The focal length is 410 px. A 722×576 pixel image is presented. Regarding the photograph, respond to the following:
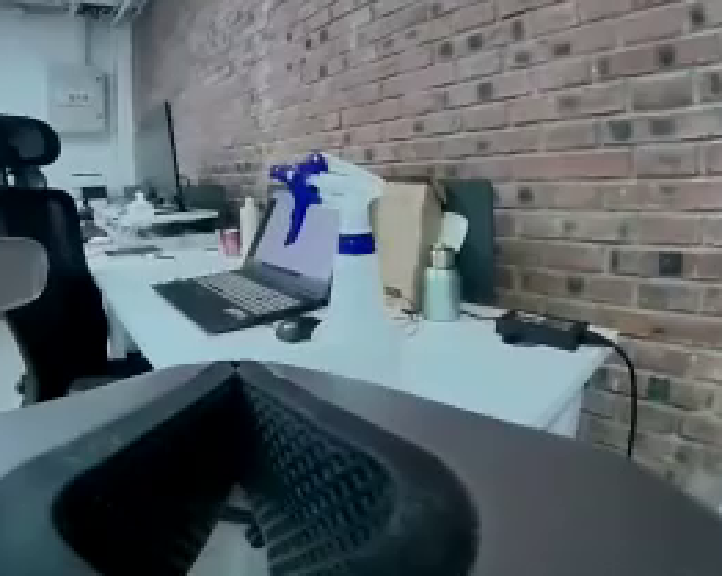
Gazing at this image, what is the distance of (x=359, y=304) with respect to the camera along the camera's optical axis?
35.7cm

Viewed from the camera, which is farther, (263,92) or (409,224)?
(263,92)

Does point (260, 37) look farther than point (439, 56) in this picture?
Yes

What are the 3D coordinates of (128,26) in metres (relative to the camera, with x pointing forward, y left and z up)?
(2.619, 1.898, 2.127)

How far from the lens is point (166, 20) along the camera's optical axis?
202.2cm

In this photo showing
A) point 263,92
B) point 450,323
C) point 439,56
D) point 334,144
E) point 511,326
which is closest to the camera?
point 511,326

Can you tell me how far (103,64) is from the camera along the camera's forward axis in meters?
2.59

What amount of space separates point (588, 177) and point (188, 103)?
196.8 cm

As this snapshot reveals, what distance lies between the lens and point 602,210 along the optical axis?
0.78 meters

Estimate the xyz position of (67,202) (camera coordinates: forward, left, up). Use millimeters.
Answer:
(1002, 842, 203)

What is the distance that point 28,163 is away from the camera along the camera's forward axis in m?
0.81

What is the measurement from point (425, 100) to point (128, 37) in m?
3.11

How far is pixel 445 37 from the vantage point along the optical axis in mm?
883

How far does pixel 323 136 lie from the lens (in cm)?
126.2

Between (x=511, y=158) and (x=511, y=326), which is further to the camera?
(x=511, y=158)

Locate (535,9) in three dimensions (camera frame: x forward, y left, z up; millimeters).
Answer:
(726, -390, 522)

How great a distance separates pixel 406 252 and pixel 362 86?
1.852 ft

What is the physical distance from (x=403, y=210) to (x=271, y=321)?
0.33 m

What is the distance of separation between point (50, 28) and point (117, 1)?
2.167 feet

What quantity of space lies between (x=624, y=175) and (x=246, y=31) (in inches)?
57.04

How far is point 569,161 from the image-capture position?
2.602 ft

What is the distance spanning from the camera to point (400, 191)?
2.752 ft

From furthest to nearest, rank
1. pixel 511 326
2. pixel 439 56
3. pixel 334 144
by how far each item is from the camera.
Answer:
pixel 334 144, pixel 439 56, pixel 511 326
